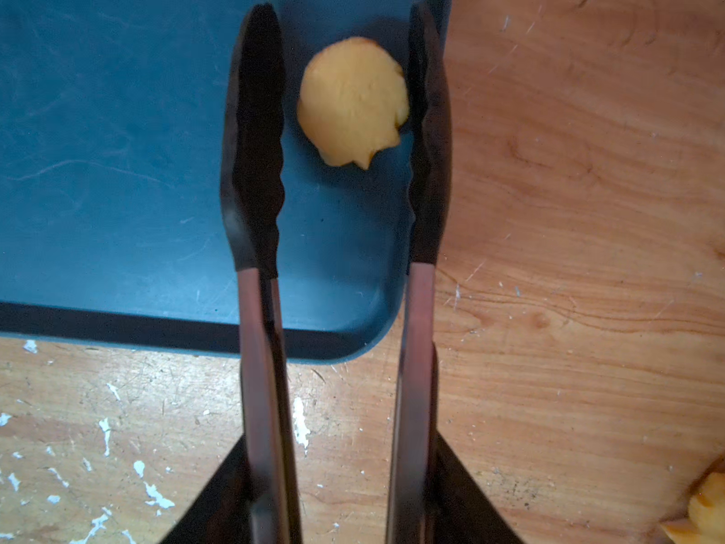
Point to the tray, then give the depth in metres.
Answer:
(56, 164), 0.120 metres

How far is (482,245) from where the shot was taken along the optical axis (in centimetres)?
15.5

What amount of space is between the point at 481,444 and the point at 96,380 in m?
0.210

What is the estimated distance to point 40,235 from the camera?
0.126m

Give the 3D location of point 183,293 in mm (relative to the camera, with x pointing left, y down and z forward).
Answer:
(86, 10, 140)

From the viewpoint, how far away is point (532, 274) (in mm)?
162

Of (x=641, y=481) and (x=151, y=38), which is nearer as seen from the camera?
(x=151, y=38)

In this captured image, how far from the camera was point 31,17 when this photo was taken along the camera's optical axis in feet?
0.354

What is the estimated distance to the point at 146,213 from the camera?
12.9cm

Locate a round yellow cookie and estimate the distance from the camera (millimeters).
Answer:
(353,102), 104 millimeters

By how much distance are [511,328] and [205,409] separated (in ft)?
0.548

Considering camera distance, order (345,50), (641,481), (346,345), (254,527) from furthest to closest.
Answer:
(641,481), (346,345), (345,50), (254,527)

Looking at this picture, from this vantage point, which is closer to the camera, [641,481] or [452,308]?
[452,308]

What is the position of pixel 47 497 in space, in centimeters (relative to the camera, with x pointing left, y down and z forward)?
(17.4, 11.6, 15.8)

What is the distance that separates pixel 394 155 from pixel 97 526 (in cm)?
24.8

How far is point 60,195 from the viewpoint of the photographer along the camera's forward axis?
123 mm

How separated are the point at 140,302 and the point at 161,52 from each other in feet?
0.335

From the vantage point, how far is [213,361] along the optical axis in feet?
0.502

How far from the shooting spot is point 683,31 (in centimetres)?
14.5
